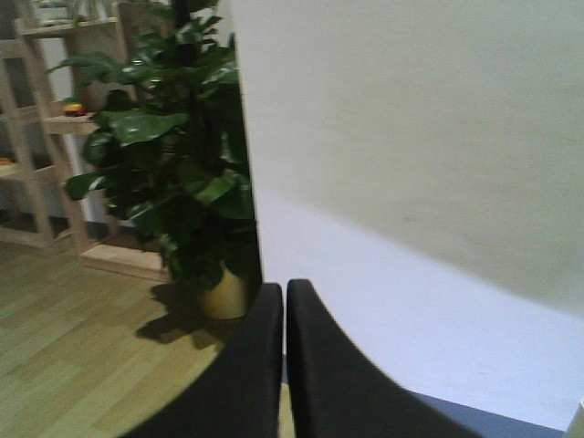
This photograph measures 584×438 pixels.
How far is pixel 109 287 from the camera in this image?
2222mm

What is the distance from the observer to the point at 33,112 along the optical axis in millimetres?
2495

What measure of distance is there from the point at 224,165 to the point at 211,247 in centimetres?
31.4

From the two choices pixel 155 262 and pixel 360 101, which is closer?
pixel 360 101

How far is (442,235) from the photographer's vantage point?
108.5 cm

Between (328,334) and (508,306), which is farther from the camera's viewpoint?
(508,306)

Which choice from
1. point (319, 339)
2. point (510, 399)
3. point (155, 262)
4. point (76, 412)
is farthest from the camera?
point (155, 262)

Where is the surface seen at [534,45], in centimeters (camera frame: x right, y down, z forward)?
(47.9, -29.6, 87.3)

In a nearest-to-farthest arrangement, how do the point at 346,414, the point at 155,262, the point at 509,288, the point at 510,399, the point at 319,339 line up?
the point at 346,414
the point at 319,339
the point at 509,288
the point at 510,399
the point at 155,262

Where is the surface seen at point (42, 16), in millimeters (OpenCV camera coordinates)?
(-1157, -881, 2193)

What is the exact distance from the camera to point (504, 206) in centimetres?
99.7

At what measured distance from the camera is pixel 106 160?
1.63 m

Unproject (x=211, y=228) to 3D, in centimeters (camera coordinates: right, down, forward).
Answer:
(-25.4, 10.2, 160.3)

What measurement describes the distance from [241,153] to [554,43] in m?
0.89

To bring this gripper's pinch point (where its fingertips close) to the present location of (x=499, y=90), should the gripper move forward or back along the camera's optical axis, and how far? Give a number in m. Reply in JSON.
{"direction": "forward", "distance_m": 0.805}

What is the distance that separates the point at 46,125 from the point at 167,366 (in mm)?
1394

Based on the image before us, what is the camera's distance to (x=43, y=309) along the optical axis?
6.810 feet

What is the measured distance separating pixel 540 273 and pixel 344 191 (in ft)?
1.56

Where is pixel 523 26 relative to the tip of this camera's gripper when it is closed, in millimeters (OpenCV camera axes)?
(456, -362, 750)

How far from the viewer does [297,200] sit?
1.24 m

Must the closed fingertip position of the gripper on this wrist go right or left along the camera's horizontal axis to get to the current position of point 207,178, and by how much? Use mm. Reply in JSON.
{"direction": "left", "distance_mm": 238}

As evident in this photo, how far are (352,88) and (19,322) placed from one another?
178.7cm

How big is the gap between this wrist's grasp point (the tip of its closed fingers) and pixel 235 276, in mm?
1564

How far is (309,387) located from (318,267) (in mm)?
1229

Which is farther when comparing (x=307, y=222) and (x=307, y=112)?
(x=307, y=222)

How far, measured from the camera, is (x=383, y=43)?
997 millimetres

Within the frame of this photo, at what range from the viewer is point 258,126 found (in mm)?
1219
